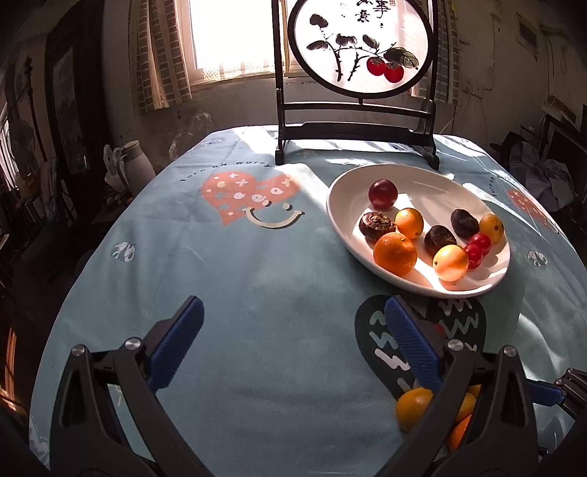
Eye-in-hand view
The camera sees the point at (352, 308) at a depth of 191 millimeters.
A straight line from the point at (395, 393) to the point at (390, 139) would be 490 millimeters long.
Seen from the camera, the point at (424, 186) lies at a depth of 324 millimeters.
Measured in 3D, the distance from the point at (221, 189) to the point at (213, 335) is 233 millimeters.
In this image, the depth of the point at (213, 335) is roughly 175 millimeters.
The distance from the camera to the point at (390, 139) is 453 millimeters.
